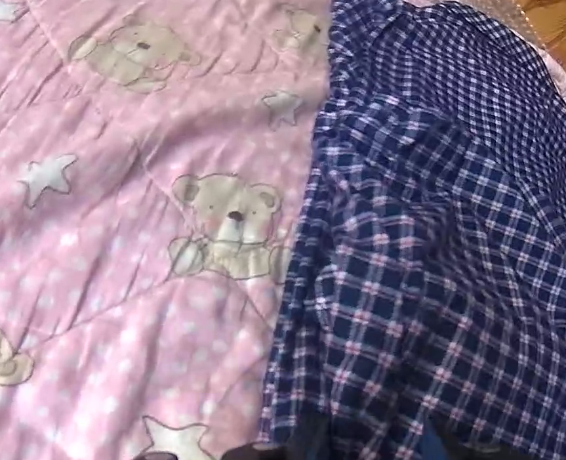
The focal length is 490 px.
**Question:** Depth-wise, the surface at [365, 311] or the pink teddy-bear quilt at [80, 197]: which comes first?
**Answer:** The surface at [365, 311] is closest.

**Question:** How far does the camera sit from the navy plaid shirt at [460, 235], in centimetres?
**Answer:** Close to 20cm.

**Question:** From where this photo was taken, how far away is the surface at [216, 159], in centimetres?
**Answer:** Estimated at 22cm.

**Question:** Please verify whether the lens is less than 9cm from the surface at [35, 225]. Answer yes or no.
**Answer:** no

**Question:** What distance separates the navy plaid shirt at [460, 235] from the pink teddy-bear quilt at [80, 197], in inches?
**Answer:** Around 6in, point to point.

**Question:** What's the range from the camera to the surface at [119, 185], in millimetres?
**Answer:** It's about 190mm away.

